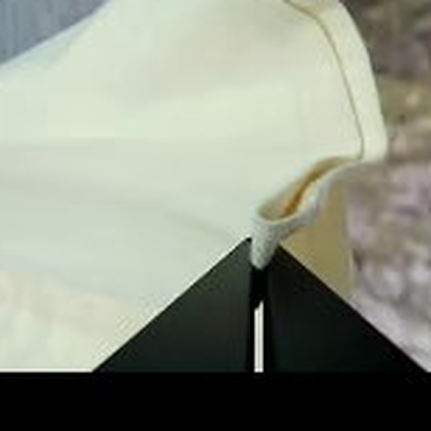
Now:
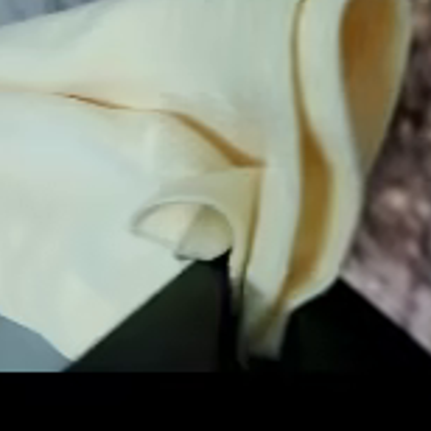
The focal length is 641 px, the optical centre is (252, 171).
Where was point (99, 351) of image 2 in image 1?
on the gripper
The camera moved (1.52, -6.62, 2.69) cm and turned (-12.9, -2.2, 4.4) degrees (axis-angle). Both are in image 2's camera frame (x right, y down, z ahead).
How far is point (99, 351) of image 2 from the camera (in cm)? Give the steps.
In image 1: it moves with the camera, so can't triangulate
Depth by eye ≈ 12.8 cm
